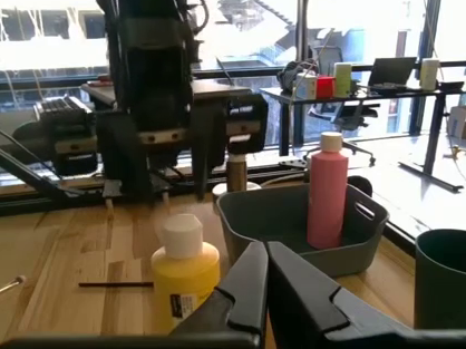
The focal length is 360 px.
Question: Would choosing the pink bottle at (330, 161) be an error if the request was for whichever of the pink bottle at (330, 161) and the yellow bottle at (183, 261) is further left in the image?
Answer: yes

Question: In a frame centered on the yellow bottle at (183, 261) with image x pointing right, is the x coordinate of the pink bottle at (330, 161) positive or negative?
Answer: positive

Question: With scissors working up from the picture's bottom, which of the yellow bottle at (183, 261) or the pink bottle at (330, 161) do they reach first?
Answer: the yellow bottle

